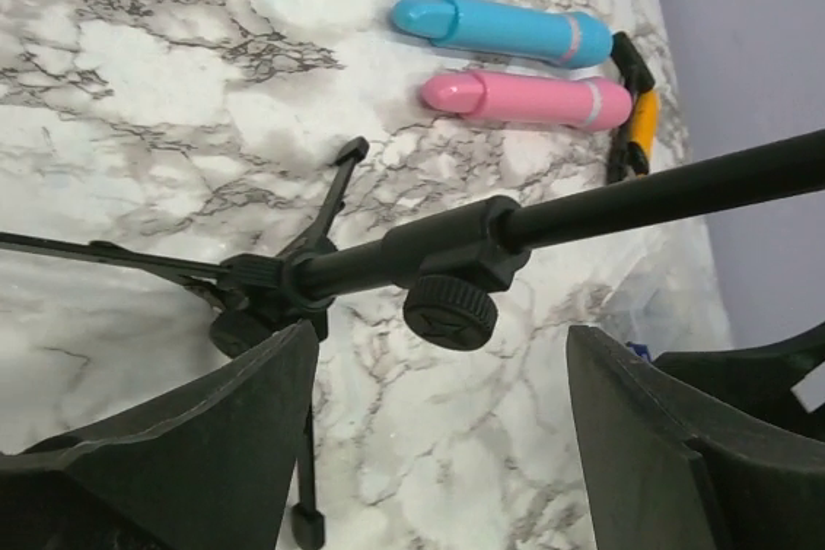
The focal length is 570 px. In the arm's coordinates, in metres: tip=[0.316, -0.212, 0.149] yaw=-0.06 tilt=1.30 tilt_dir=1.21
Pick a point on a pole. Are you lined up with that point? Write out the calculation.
Pole: at (685, 190)
Going straight down, the gripper lands at: (216, 378)
Offset right in the image ≈ 0.003 m
Offset up in the image ≈ 0.024 m
Image right, in the arm's axes = (cos(yaw), sin(yaw)) = (cos(-0.06), sin(-0.06)) = (0.998, -0.060)
Image up, in the arm's axes = (-sin(yaw), cos(yaw)) = (0.060, 0.998)
Move = offset right × image right + offset up × image up = 0.003 × (0.998, -0.060) + 0.024 × (0.060, 0.998) = (0.004, 0.024) m
Goal = tip + move = (0.316, -0.212) + (0.004, 0.024) = (0.320, -0.188) m
Distance to move = √(0.004² + 0.024²) = 0.024 m
Lined up (within 0.02 m)? 0.024 ≥ 0.02, so no
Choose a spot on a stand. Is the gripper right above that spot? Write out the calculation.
Stand: at (438, 251)
Going straight down, the gripper lands at: (216, 378)
Offset right in the image ≈ 0.002 m
Offset up in the image ≈ 0.027 m
Image right, in the arm's axes = (cos(yaw), sin(yaw)) = (cos(-0.06), sin(-0.06)) = (0.998, -0.060)
Image up, in the arm's axes = (-sin(yaw), cos(yaw)) = (0.060, 0.998)
Move = offset right × image right + offset up × image up = 0.002 × (0.998, -0.060) + 0.027 × (0.060, 0.998) = (0.004, 0.027) m
Goal = tip + move = (0.316, -0.212) + (0.004, 0.027) = (0.320, -0.185) m
Distance to move = √(0.004² + 0.027²) = 0.027 m
Lined up (within 0.02 m)? 0.027 ≥ 0.02, so no
